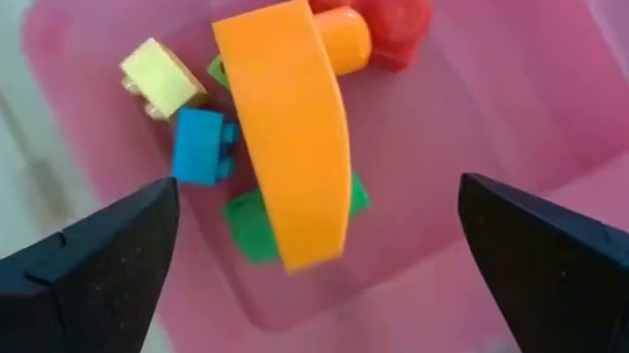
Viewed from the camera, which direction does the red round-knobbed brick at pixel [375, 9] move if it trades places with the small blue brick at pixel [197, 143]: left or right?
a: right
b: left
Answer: b
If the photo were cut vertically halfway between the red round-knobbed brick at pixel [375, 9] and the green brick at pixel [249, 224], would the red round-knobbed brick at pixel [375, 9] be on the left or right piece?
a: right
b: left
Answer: a
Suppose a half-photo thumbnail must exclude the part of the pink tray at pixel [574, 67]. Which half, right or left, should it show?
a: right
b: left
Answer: b
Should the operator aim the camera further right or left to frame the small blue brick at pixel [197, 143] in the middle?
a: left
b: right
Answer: a
